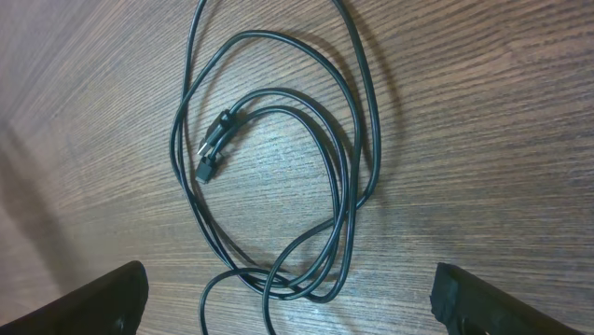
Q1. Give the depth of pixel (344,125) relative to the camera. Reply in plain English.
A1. 0.143 meters or so.

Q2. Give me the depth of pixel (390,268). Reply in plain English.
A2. About 0.142 meters.

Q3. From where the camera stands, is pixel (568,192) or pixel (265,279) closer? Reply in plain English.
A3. I'd say pixel (568,192).

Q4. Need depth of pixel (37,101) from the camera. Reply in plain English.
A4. Approximately 0.333 meters.

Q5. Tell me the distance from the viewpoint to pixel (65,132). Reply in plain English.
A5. Its depth is about 0.307 meters.

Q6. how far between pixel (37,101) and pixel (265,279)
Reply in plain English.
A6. Looks like 0.340 meters.

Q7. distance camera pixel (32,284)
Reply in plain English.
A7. Pixel (32,284) sits about 0.451 meters away.

